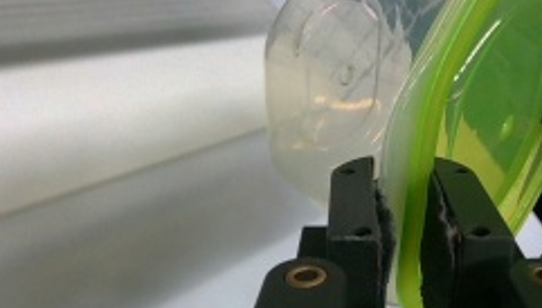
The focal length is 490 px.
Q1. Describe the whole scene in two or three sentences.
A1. A black gripper holds the edge of a bright lime-green and translucent plastic item on the right. Behind it is a clear, rounded plastic piece. The left side shows a blurry, pale white and grey surface.

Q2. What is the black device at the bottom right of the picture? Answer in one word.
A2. Gripper

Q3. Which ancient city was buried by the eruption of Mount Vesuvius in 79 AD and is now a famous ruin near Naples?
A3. The city was Pompeii.

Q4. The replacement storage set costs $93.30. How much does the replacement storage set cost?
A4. The replacement storage set costs $93.30.

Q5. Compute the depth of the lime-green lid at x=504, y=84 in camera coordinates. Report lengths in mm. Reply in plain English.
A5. Depth: 138 mm.

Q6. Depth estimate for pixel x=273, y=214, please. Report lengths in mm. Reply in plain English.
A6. Around 354 mm.

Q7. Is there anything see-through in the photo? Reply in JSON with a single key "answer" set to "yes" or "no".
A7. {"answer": "yes"}

